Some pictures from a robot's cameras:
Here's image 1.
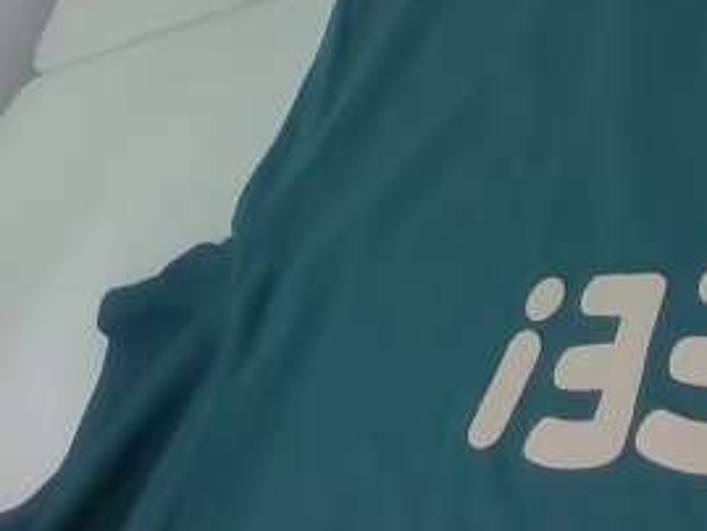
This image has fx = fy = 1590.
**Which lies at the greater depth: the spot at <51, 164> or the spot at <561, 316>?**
The spot at <51, 164>

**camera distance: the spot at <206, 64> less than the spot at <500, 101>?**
No

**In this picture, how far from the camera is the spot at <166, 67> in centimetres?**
73.2 centimeters

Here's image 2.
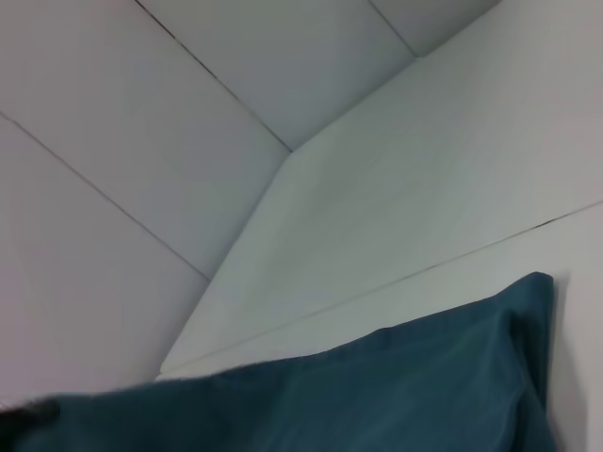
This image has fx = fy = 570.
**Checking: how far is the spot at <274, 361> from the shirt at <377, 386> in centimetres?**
16.5 centimeters

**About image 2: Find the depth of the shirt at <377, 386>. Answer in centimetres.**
45.3 centimeters

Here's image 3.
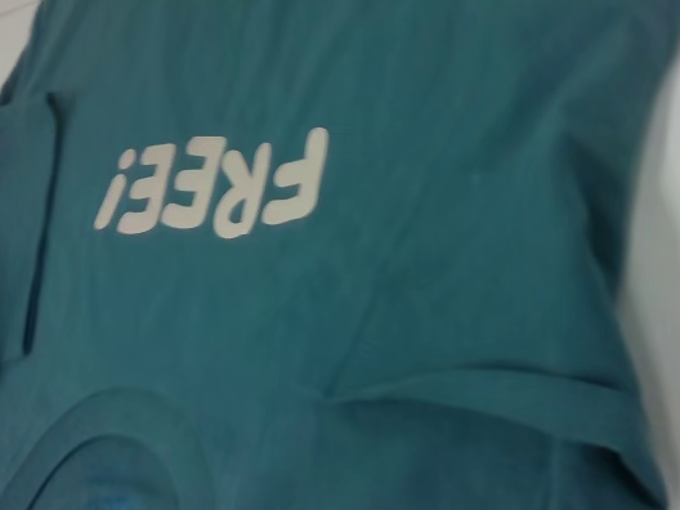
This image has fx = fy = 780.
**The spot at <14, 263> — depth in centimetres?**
50.6 centimeters

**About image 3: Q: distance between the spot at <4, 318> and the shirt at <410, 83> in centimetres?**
30.5 centimeters

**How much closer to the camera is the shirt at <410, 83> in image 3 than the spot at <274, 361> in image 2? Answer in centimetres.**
24.6 centimeters

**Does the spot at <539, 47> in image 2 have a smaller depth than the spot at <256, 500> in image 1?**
No

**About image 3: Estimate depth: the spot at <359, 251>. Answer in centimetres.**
33.3 centimeters

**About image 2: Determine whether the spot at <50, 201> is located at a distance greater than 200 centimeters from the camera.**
No

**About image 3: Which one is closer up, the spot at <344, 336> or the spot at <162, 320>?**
The spot at <344, 336>

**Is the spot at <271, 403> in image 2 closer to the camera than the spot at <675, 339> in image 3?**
No

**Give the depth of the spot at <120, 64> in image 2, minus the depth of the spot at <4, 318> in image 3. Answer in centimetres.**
59.3 centimeters

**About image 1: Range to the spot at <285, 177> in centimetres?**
56.5 centimeters

